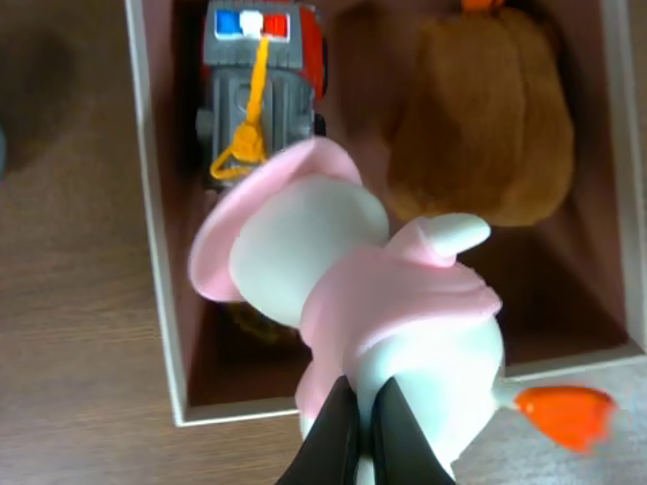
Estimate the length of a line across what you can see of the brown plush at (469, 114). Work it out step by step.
Actual span ≈ 7.6 cm
Edge pixels: (405, 110), (570, 121)
Span in pixels = sqrt((570 - 405)^2 + (121 - 110)^2) = 165 px
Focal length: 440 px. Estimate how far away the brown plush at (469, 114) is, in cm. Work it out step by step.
Distance from the camera = focal length * actual span / span in pixels = 440 * 7.6 / 165 = 20.3 cm
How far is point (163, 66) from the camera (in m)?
0.178
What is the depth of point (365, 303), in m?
0.093
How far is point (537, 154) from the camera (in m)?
0.191
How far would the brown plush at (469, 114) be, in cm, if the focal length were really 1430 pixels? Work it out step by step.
Distance from the camera = focal length * actual span / span in pixels = 1430 * 7.6 / 165 = 65.9 cm
